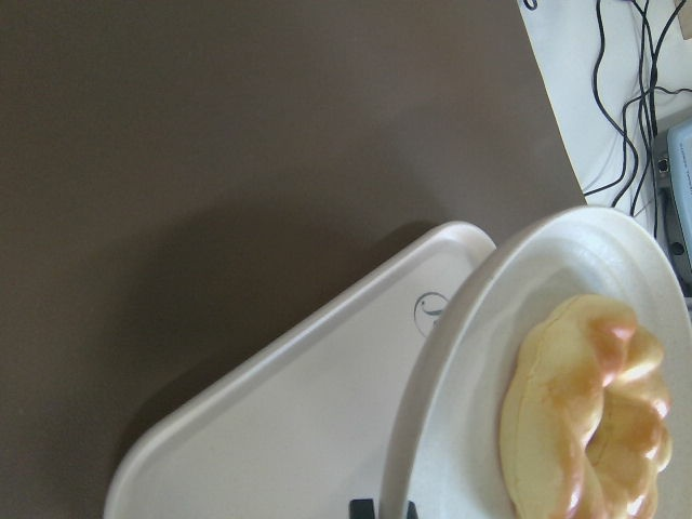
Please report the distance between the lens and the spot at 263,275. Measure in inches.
8 in
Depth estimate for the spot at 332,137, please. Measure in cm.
24 cm
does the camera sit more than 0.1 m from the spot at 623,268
Yes
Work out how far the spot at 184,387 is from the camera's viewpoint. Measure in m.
0.19 m
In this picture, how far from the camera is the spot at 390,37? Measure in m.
0.26 m
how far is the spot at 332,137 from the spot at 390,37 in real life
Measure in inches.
3 in
